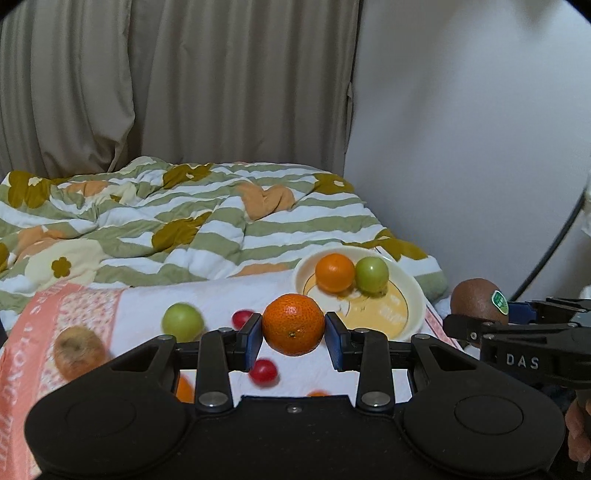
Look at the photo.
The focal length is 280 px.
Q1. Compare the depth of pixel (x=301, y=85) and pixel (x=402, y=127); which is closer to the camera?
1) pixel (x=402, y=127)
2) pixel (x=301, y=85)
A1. 1

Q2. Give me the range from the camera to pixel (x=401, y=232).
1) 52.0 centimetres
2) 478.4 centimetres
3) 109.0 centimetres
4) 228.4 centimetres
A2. 3

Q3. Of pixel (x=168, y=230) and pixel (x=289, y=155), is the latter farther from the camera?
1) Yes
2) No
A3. 1

